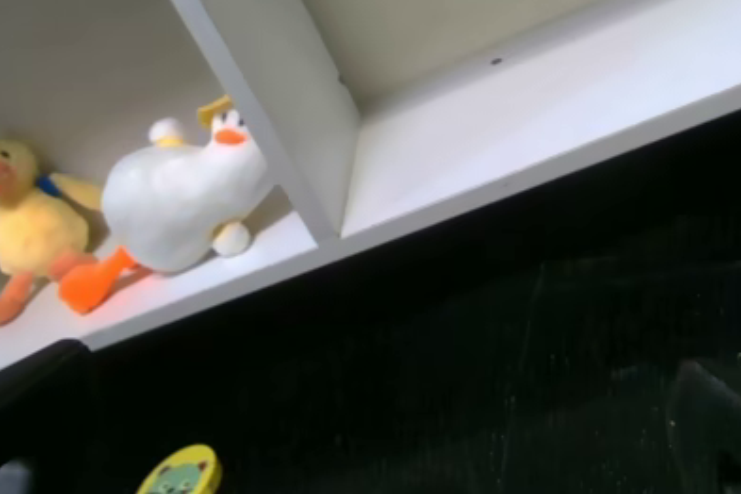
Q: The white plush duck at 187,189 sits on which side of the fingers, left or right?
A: Left
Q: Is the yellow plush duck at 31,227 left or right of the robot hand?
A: Left
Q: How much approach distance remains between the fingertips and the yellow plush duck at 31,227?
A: 29 centimeters
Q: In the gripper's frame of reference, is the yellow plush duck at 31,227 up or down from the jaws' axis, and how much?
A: 17 centimeters down
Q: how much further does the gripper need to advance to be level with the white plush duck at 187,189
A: 22 centimeters
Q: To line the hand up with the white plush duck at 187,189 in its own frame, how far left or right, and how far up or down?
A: 12 centimeters left, then 10 centimeters down
